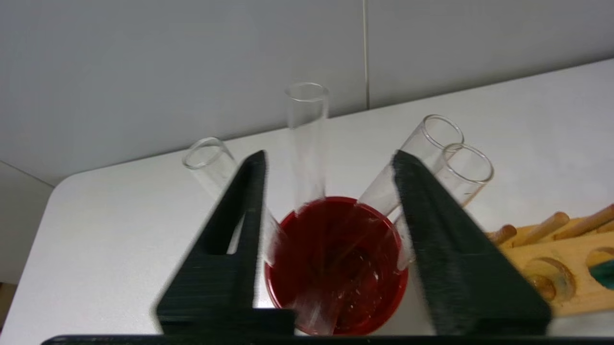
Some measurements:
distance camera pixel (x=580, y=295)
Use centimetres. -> Close to 15.0 centimetres.
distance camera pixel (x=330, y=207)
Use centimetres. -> Close to 20.0 centimetres.
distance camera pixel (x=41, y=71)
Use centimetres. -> Close to 25.8 centimetres.
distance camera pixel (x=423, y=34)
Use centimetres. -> Close to 27.5 centimetres.
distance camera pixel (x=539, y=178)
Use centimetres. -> Close to 26.8 centimetres.
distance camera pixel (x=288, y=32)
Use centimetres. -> Close to 25.8 centimetres.
